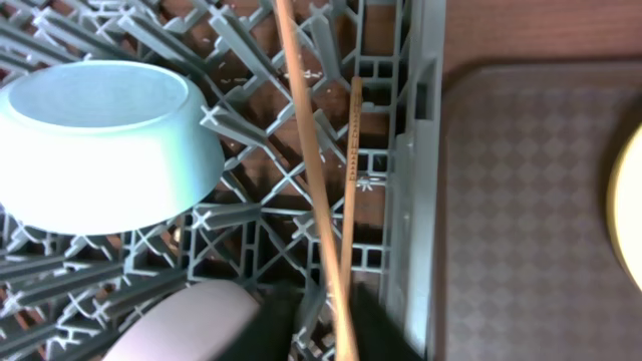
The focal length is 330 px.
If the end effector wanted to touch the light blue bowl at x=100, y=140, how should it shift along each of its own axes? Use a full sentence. For the jaws to reach the light blue bowl at x=100, y=140, they need to travel 0.098 meters to the left, 0.025 meters up and 0.066 meters forward.
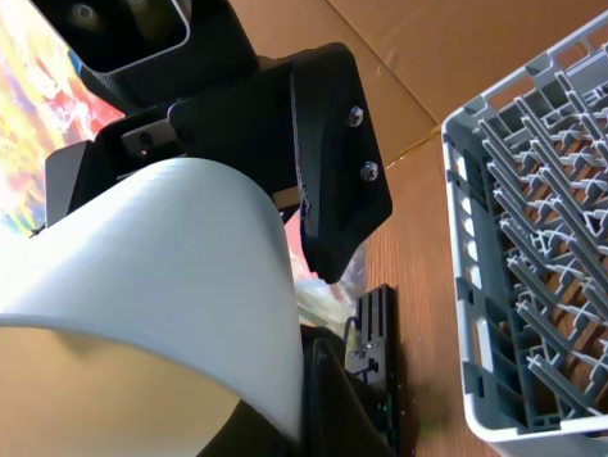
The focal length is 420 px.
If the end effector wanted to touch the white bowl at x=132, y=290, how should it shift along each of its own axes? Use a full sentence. For the jaws to reach the white bowl at x=132, y=290, they need to travel 0.025 meters to the left, 0.034 meters up and 0.017 meters back.
